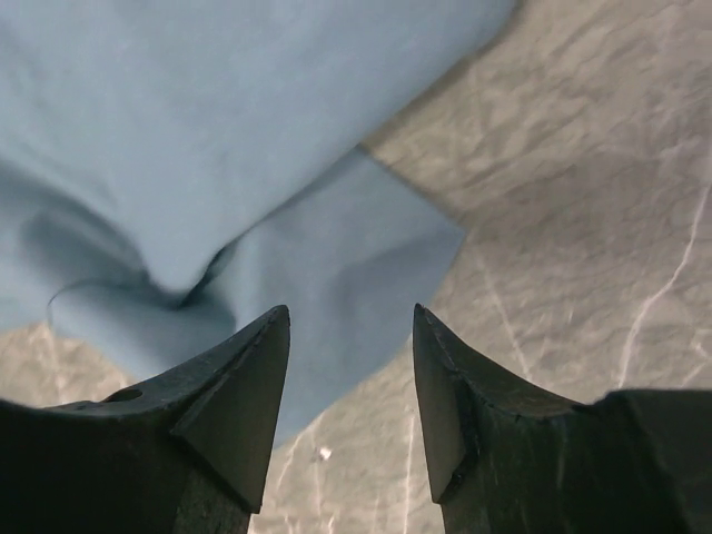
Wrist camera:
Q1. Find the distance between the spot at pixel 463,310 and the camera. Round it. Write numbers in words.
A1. nineteen centimetres

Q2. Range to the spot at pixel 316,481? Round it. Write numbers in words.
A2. twenty-five centimetres

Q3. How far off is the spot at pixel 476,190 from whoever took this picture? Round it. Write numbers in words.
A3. seventeen centimetres

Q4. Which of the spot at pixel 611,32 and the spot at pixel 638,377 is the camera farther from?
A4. the spot at pixel 638,377

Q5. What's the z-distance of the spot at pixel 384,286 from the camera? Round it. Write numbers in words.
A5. nineteen centimetres

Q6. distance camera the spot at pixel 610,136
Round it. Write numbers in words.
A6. sixteen centimetres

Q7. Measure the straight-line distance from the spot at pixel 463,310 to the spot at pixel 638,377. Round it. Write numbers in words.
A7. eight centimetres

